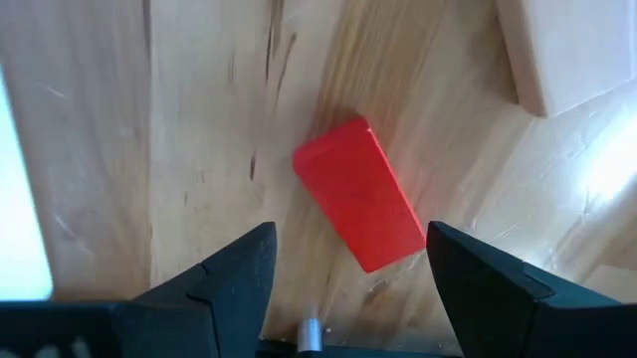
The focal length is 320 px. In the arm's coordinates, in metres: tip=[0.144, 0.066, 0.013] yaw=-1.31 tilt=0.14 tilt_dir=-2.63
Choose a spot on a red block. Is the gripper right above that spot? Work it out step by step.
Red block: pixel (341, 164)
Spot straight below the gripper: (350, 208)
Error right in the image ≈ -0.004 m
Error up in the image ≈ 0.018 m
Image right, in the arm's axes = (cos(yaw), sin(yaw)) = (cos(-1.31), sin(-1.31)) = (0.258, -0.966)
Image up, in the arm's axes = (-sin(yaw), cos(yaw)) = (0.966, 0.258)
Move = error right × image right + error up × image up = -0.004 × (0.258, -0.966) + 0.018 × (0.966, 0.258) = (0.016, 0.009) m
Target = tip + move = (0.144, 0.066) + (0.016, 0.009) = (0.160, 0.075) m
Distance to move = √(0.016² + 0.009²) = 0.018 m
Lined up (within 0.02 m)? 0.018 < 0.02, so yes
